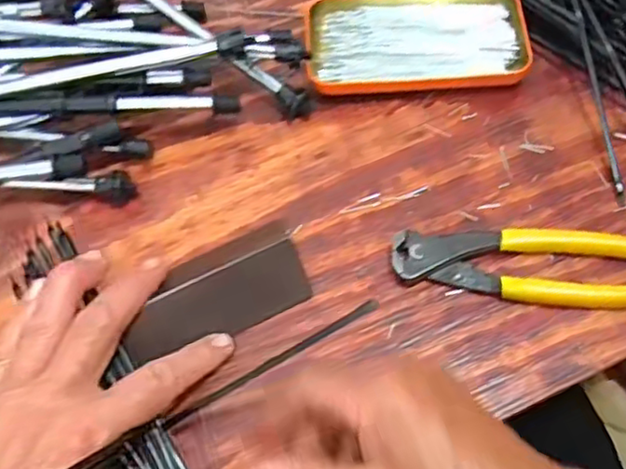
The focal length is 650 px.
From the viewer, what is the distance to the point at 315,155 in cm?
41.5

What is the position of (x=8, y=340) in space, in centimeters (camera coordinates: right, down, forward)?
(-14.5, 5.0, 31.9)

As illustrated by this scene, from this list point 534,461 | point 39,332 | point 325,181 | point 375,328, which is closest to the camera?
point 534,461

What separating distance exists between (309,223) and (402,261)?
0.209 feet

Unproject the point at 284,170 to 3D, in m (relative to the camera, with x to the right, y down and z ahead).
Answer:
(-0.018, -0.040, 0.410)

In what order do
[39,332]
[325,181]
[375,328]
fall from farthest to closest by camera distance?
[325,181] → [375,328] → [39,332]

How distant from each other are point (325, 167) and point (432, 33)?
0.432 feet

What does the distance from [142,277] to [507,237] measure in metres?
0.200

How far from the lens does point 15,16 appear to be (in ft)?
1.403

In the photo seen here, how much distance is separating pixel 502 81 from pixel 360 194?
122 millimetres

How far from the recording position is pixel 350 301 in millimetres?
365

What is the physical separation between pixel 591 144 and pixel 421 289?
148 mm

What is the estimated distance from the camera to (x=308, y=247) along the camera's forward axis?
0.383m

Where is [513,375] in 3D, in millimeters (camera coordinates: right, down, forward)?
(105, 74, 338)

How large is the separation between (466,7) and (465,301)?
0.224 metres

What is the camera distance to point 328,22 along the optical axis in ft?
1.500

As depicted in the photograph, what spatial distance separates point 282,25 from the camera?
47.1 cm

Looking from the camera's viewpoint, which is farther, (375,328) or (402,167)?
(402,167)

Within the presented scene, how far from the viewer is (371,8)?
0.460 metres

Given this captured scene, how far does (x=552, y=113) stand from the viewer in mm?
418

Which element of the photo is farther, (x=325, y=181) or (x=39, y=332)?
(x=325, y=181)

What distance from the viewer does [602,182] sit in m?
0.389

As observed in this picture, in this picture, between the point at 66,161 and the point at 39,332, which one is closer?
the point at 39,332
